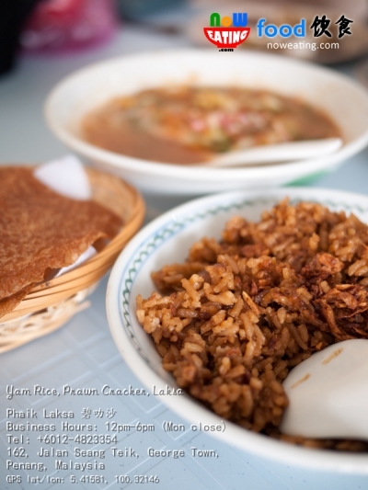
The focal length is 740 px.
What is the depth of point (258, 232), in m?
0.37
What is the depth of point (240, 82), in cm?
56.0
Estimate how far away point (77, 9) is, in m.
0.65
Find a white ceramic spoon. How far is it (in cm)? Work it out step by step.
Position in the image: (278, 153)
Opposite edges: (208, 162), (341, 143)
Size in pixels = sqrt((341 - 208)^2 + (162 - 143)^2) = 134 px
Physical size ≈ 8.0 cm
Depth = focal length * physical size / size in pixels = 740 * 8.0 / 134 = 44.2 cm
